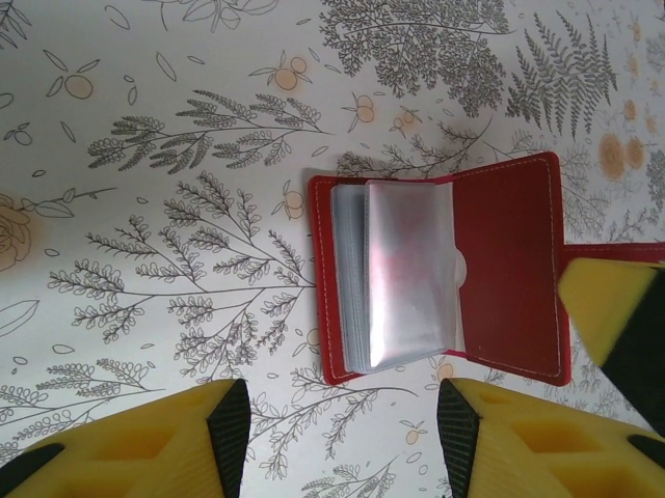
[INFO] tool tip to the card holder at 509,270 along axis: 102 mm
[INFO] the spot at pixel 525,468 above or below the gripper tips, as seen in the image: below
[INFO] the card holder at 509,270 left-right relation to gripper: right
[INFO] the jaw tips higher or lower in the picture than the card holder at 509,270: lower
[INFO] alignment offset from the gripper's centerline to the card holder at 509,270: 82 mm to the right, 22 mm down
